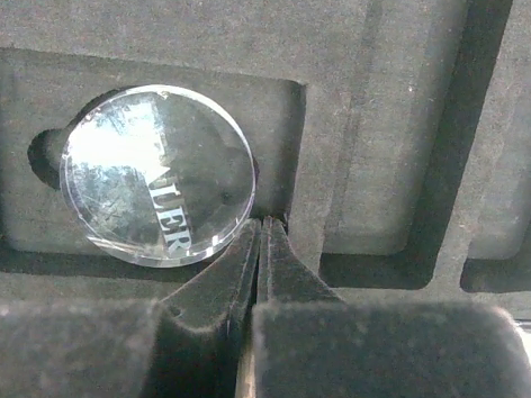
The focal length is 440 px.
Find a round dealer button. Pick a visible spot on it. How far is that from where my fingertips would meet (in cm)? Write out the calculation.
Where the fingertips would meet: at (265, 230), depth ≈ 14.9 cm
Round dealer button: at (158, 175), depth ≈ 13.2 cm
Forward = object depth - fingertip depth = 13.2 - 14.9 = -1.7 cm
Right of the fingertips ≈ -3.1 cm
Down from the fingertips ≈ -1.9 cm
Total distance = √(forward² + right² + down²) = √((-1.7)² + (-3.1)² + (-1.9)²) = 4.0 cm
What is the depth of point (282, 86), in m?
0.132
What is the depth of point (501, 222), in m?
0.176
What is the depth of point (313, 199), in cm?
13.7
